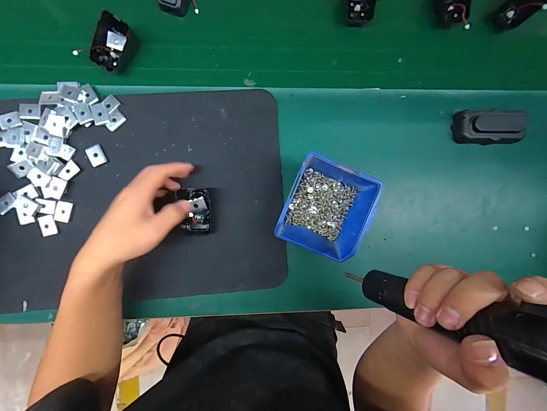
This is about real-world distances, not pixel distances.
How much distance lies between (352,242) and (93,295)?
31.1cm

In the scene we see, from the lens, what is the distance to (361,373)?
1.090 feet

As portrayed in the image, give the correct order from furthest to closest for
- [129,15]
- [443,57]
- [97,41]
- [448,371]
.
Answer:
[129,15]
[443,57]
[97,41]
[448,371]

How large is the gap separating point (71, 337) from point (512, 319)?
15.25 inches

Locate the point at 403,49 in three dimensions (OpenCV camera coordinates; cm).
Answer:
(20.9, -25.1, 37.9)

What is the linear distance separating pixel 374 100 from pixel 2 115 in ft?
1.775

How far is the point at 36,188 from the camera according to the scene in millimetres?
331

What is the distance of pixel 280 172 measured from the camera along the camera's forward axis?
35.9 centimetres

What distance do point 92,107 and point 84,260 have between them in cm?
22.0

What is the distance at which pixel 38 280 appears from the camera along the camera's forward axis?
341 mm

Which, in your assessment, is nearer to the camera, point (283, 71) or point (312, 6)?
point (283, 71)

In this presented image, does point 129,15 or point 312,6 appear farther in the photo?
point 129,15

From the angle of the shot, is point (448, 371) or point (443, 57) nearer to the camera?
point (448, 371)

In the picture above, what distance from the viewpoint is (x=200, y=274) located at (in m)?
0.355

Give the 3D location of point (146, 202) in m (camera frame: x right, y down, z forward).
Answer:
(-0.146, -0.004, 0.271)

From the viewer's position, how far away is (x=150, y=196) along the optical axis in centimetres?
27.6

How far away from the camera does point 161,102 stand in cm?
34.4

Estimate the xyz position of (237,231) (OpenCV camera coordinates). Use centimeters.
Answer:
(-5.5, 4.0, 35.8)

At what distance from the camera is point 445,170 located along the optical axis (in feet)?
1.239

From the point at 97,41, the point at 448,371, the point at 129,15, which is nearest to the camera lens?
the point at 448,371

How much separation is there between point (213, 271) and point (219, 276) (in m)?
0.010

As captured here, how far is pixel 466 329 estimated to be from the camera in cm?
16.1

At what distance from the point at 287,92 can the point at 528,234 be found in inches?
17.43
